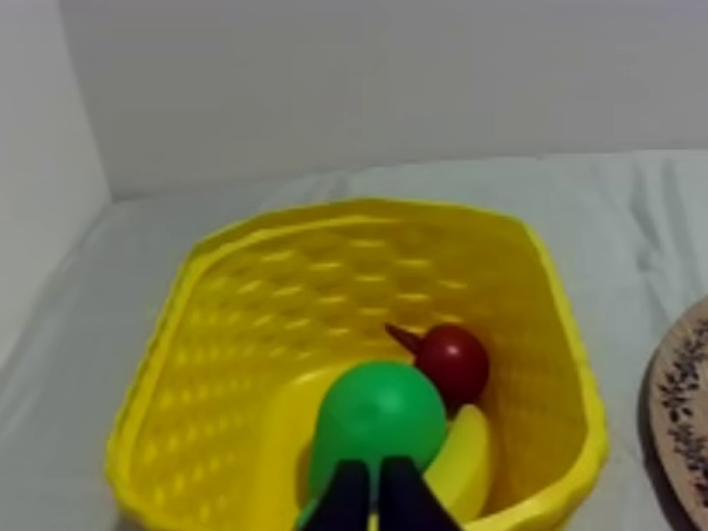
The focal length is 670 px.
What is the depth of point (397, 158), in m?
0.69
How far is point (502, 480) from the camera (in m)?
0.33
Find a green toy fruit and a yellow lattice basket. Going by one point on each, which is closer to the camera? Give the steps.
Green toy fruit: at (384, 411), depth ≈ 32.6 cm
Yellow lattice basket: at (294, 280), depth ≈ 40.6 cm
Compare the depths: 32.6 < 40.6
Closer to the camera: green toy fruit
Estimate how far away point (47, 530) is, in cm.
37.0
